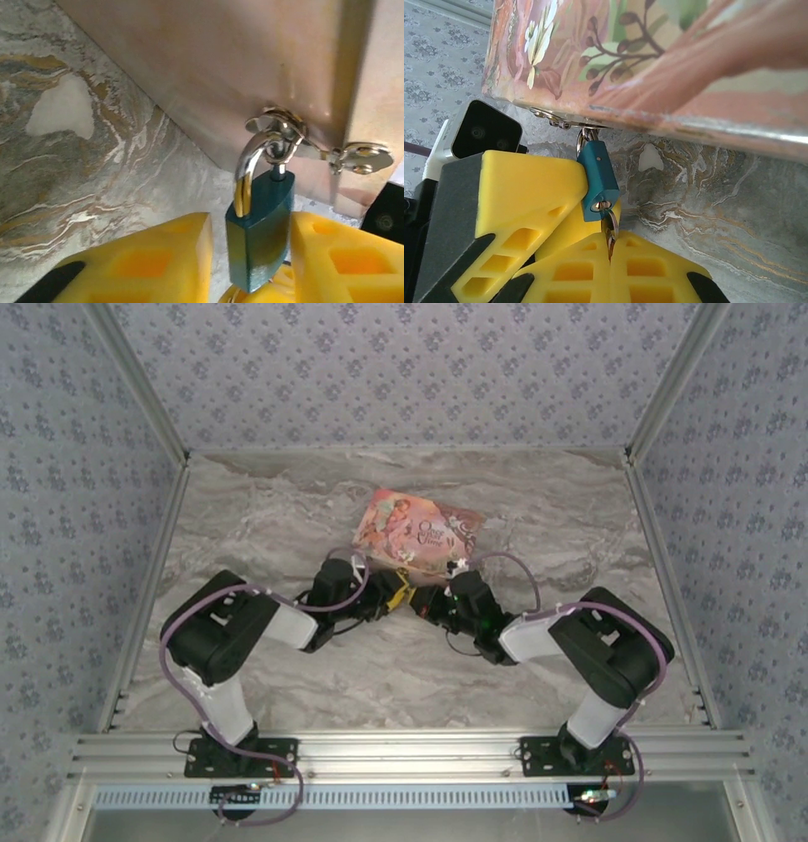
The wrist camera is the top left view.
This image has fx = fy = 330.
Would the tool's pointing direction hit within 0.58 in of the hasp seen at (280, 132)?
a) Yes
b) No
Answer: b)
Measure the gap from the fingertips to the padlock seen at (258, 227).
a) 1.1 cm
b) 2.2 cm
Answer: a)
